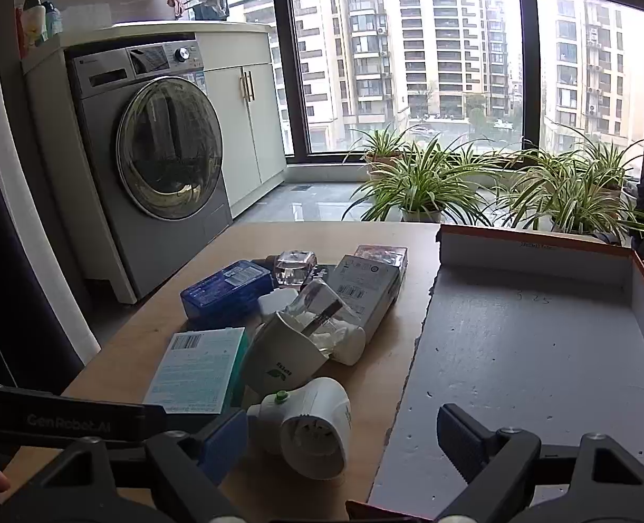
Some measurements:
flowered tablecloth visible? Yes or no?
no

Need the closer of point (x=364, y=25) and the orange-rimmed shallow box lid at (x=540, y=350) to the camera.
orange-rimmed shallow box lid at (x=540, y=350)

Point to the washing machine.
(x=161, y=160)

Quick one: point (x=213, y=39) or point (x=172, y=112), which is farther out from the camera?
point (x=213, y=39)

